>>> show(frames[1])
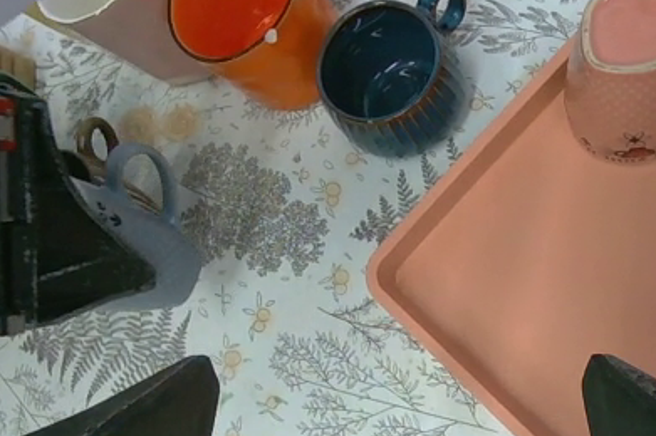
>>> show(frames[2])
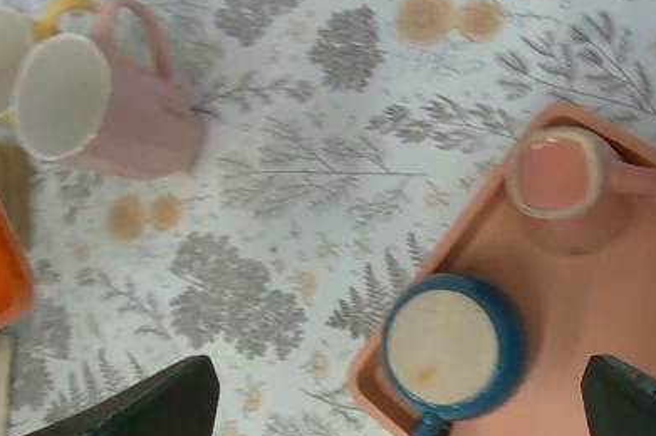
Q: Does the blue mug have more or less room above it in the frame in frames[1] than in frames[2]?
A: less
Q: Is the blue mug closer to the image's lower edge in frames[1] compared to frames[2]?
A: no
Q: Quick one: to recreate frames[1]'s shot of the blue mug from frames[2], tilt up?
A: no
